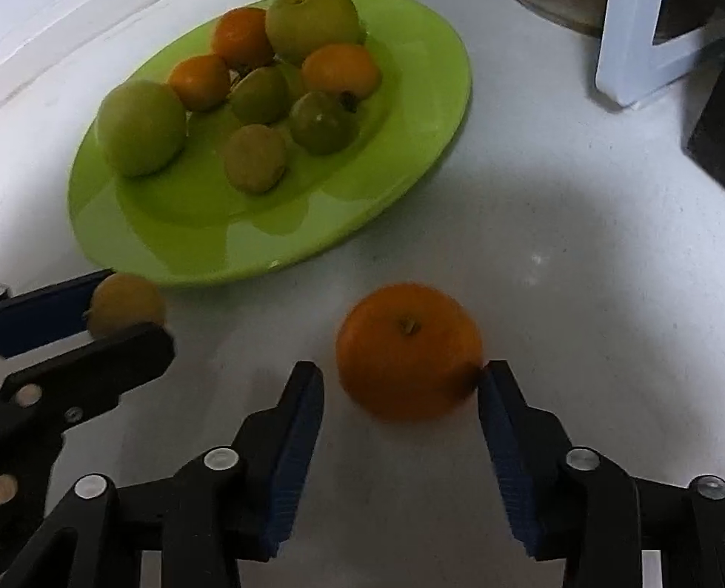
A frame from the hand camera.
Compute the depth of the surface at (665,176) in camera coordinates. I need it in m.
The surface at (665,176) sits about 0.161 m away.

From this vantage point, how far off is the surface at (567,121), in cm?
Close to 18.5 cm.

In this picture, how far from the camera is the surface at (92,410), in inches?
It's 4.1 in away.

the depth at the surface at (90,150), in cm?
Depth: 22.0 cm.

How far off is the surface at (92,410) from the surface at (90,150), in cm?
Best guess: 18.2 cm.

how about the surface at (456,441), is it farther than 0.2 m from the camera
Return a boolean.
false

